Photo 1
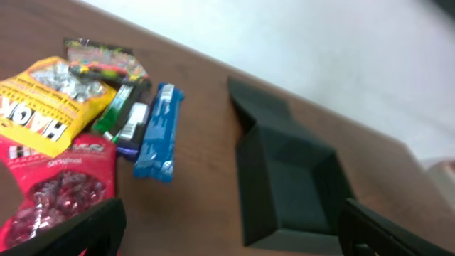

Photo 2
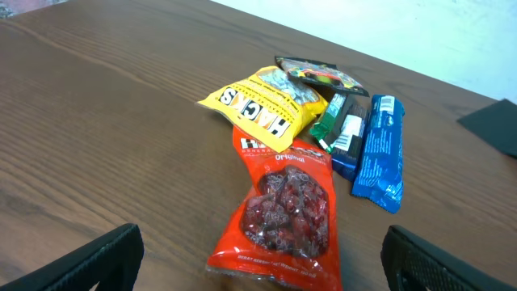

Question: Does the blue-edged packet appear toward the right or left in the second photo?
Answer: Right

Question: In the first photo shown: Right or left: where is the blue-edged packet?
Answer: Left

